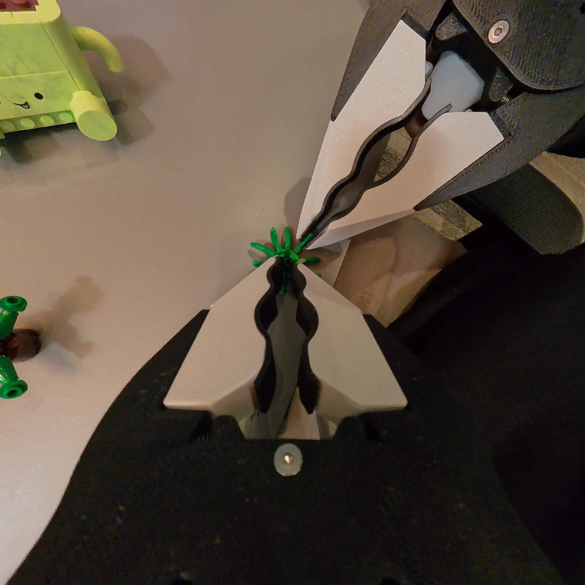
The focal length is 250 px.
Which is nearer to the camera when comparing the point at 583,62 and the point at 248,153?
the point at 583,62

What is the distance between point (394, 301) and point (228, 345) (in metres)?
0.194

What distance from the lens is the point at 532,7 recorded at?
82 mm

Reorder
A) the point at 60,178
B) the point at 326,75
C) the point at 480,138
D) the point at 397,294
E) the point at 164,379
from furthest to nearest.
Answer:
the point at 397,294
the point at 326,75
the point at 60,178
the point at 480,138
the point at 164,379

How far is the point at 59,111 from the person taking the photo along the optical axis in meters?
0.120

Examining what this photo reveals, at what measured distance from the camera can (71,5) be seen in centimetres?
14.0

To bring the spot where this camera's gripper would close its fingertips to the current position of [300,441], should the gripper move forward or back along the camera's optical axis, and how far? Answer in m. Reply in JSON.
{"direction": "back", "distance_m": 0.100}

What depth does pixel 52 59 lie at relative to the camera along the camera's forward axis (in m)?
0.103

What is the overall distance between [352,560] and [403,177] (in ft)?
0.431

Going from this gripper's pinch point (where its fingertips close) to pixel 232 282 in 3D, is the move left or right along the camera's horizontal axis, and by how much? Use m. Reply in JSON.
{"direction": "left", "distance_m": 0.036}

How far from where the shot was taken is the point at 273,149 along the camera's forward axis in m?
0.166

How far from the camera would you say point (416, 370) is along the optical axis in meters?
0.074

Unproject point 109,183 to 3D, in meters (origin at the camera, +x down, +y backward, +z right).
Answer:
(-0.060, -0.135, -0.100)

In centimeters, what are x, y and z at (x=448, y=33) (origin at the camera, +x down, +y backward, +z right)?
(-9.8, -9.3, 5.9)

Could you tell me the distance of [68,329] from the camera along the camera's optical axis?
0.398ft

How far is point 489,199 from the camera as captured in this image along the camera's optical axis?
0.249m

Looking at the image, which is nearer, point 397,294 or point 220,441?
point 220,441

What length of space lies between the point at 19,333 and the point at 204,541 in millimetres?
128

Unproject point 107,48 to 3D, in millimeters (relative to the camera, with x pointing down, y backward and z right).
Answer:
(-117, -117, -89)

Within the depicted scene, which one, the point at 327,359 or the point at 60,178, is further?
the point at 60,178

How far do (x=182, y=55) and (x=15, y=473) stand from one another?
241 millimetres

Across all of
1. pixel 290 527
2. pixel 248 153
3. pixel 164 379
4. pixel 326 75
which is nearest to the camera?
pixel 290 527

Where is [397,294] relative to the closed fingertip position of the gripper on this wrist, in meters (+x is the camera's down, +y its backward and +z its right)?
(0.016, -0.084, 0.101)

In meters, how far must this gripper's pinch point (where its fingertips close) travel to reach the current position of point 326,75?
0.156

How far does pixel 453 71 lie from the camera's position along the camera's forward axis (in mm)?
108

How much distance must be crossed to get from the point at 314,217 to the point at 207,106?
10.3 cm

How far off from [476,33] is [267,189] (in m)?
0.113
